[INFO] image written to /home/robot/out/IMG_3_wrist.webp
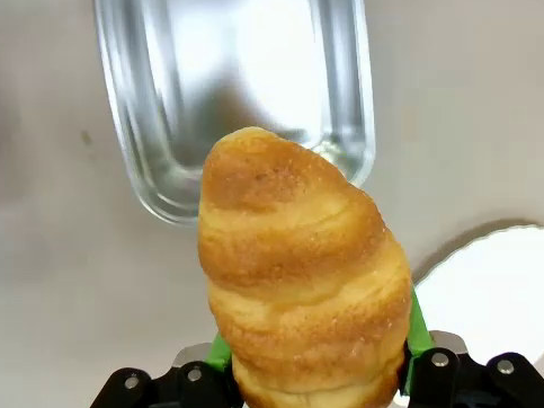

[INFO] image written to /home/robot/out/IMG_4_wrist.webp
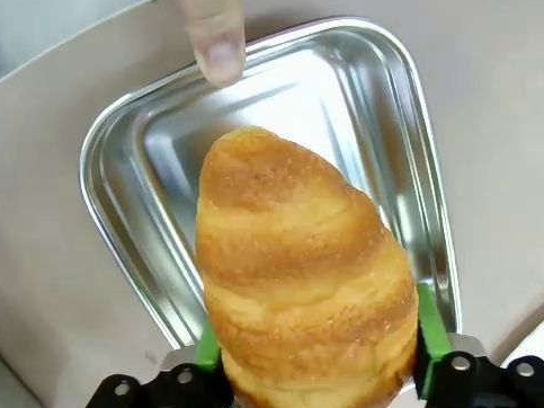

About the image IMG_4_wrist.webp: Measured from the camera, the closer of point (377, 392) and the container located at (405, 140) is point (377, 392).
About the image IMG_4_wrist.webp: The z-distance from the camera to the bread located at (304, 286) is 9 centimetres.
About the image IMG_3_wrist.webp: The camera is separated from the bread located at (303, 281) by 9 centimetres.
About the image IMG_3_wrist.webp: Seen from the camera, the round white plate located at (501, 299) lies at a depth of 33 centimetres.
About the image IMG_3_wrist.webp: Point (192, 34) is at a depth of 22 centimetres.
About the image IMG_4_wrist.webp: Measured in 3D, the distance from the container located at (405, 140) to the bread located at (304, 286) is 9 centimetres.
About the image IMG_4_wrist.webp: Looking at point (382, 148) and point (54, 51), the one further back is point (382, 148).
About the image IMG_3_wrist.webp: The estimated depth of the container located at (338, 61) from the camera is 22 centimetres.
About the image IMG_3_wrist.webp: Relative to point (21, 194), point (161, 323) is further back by 5 centimetres.
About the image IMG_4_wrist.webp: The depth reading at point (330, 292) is 9 centimetres.
